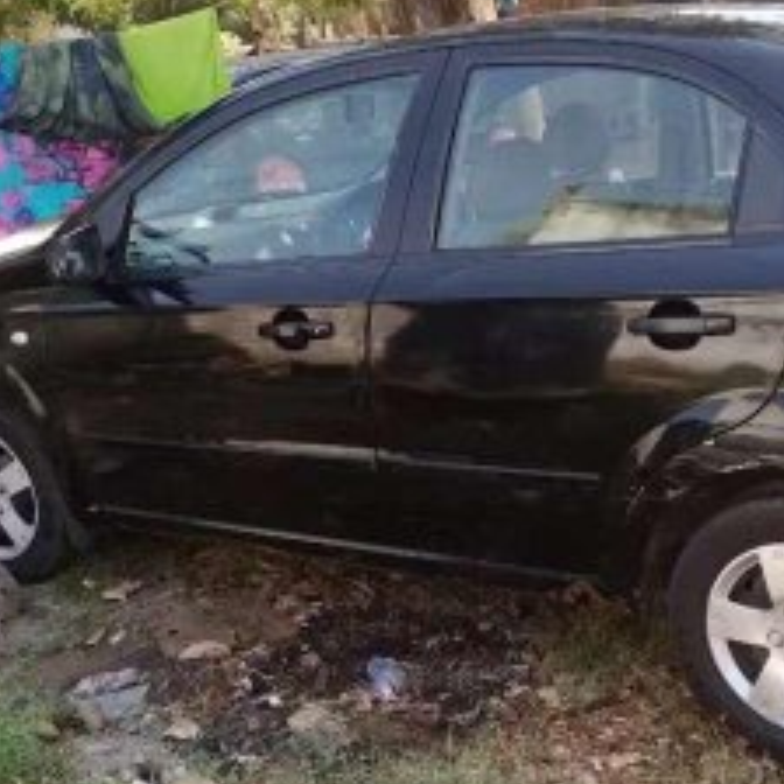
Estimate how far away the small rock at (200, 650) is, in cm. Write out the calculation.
Endpoints: (177, 652), (230, 649)
Physical span ~ 15.3 cm
Apparent span = sqrt((230 - 177)**2 + (652 - 649)**2) = 53 px
Focal length ~ 1460 px
Depth = focal length * physical span / apparent span = 1460 * 15.3 / 53 = 421.5 cm
